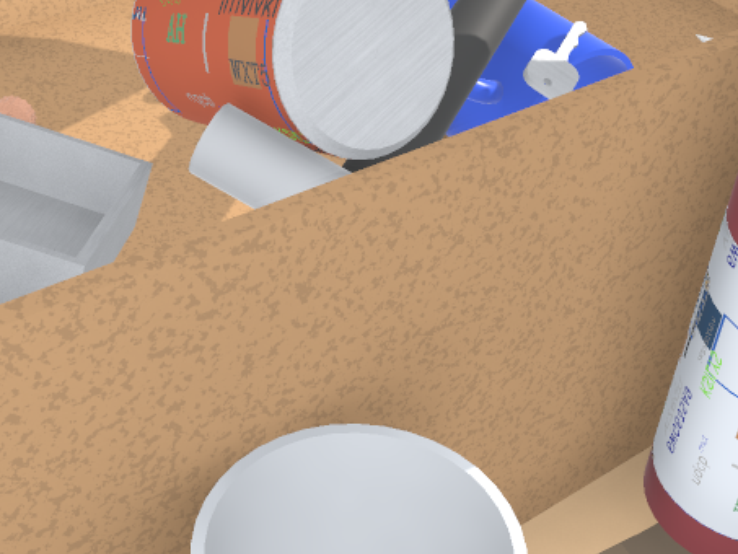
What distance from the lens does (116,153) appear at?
0.461 metres

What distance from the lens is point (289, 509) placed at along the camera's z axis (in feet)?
1.017

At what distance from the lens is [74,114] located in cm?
58.1

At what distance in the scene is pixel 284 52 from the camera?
38.2 centimetres
